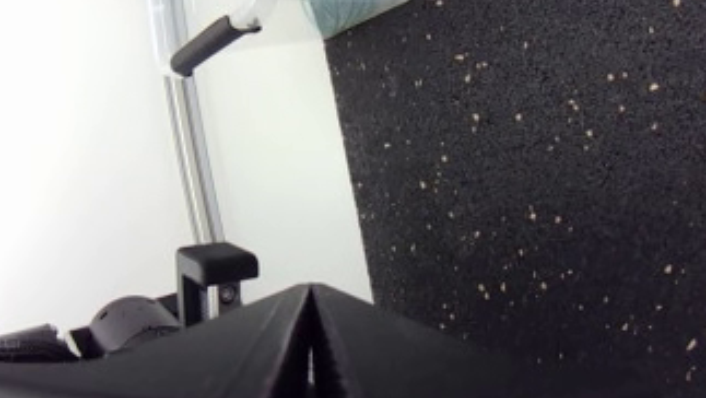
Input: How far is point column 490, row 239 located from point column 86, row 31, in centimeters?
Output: 68.6 centimeters
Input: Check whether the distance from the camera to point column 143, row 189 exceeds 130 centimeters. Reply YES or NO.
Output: NO
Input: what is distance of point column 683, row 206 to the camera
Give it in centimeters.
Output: 27.8 centimeters
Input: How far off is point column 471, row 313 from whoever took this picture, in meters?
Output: 0.433 meters
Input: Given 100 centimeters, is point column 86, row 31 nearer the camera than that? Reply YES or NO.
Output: YES
